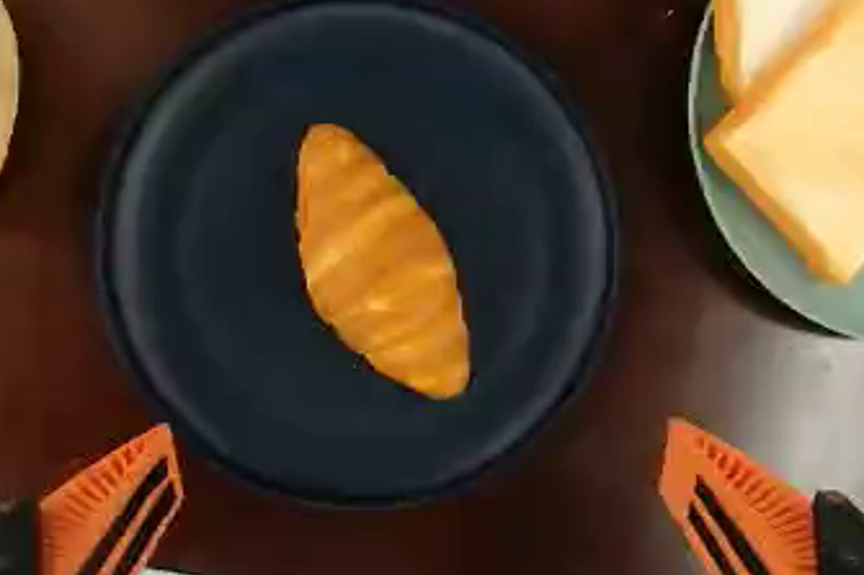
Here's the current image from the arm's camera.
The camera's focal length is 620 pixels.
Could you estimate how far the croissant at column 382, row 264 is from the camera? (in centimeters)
About 27.7 cm.
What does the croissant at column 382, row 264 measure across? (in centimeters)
About 6.7 cm.
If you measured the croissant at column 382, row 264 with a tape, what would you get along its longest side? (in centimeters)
About 14.2 cm.
